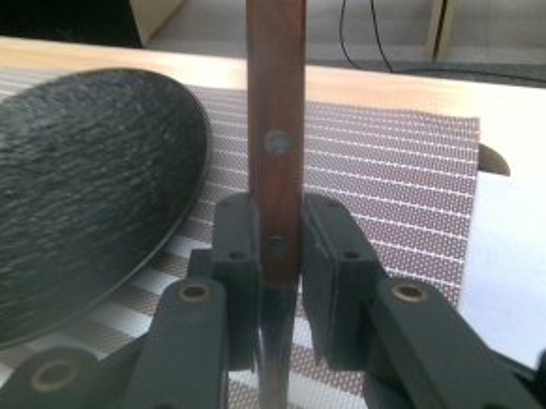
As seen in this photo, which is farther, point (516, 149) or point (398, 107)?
point (398, 107)

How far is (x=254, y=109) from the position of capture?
8.5 cm

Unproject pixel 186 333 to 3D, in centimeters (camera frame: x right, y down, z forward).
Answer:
(-1.2, 1.9, 5.8)

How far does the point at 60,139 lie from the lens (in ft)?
0.876

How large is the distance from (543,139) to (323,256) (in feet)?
0.757

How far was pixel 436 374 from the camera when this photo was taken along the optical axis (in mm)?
52

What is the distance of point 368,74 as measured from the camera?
1.036ft

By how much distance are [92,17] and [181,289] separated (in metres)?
1.158

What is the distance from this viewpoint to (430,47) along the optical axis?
134.5 cm

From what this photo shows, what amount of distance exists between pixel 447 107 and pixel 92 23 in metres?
1.021

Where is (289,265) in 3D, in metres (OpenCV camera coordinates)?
(0.003, 0.013, 0.090)

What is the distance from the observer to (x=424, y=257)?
0.616 feet

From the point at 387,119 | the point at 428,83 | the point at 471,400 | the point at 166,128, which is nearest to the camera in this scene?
the point at 471,400

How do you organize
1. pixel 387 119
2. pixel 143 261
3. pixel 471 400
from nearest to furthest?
pixel 471 400 < pixel 143 261 < pixel 387 119

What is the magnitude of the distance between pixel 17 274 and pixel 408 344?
0.206 metres

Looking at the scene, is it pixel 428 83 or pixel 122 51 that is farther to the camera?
pixel 122 51

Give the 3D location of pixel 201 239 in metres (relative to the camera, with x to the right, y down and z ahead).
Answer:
(-0.037, 0.018, 0.210)

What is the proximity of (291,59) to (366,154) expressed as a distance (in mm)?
156

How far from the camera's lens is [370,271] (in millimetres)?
75

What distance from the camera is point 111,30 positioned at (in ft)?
3.561

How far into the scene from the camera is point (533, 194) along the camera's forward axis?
0.202 meters

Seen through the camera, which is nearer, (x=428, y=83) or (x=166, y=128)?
(x=166, y=128)

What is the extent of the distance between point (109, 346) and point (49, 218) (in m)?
0.090
